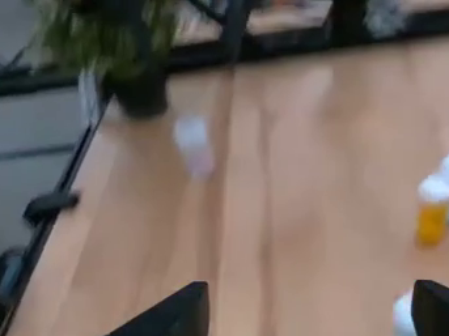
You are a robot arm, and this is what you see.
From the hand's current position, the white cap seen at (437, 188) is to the right.
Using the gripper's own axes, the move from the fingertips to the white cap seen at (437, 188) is 11.7 cm right, 3.2 cm down and 21.6 cm forward.
